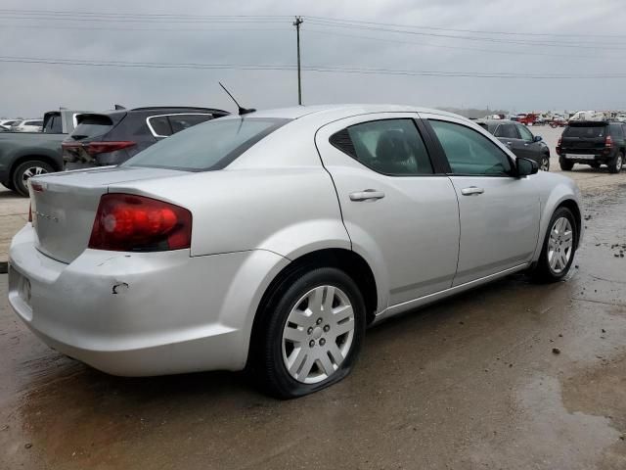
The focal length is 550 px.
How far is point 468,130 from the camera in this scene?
4094 mm

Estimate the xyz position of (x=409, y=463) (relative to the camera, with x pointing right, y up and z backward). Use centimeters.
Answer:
(41, -98, -234)

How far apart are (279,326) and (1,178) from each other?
9923 mm

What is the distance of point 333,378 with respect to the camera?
9.89 ft

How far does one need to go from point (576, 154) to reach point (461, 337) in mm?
15710

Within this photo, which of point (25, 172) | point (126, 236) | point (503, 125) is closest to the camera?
point (126, 236)

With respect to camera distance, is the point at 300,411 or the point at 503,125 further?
the point at 503,125

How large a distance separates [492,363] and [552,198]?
1874 mm

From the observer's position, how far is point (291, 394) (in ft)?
9.26

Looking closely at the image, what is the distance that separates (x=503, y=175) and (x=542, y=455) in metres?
2.30

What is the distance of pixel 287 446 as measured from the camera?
2475mm

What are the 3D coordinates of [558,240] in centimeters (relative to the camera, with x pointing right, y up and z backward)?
(213, -5, -478)

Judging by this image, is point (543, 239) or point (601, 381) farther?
point (543, 239)

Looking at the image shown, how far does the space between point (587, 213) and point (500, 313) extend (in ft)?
19.4

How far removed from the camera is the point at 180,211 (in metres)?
2.39

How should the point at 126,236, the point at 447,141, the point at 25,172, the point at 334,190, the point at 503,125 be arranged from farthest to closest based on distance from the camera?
the point at 503,125, the point at 25,172, the point at 447,141, the point at 334,190, the point at 126,236

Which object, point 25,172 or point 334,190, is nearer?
point 334,190

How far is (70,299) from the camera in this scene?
2.40m

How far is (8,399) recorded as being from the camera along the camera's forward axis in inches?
117

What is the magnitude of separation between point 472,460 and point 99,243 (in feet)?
6.18

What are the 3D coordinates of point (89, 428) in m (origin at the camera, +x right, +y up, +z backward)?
(-1.08, -0.94, -2.66)

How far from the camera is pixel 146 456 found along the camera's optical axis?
2.42m

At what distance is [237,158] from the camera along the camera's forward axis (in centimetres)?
280
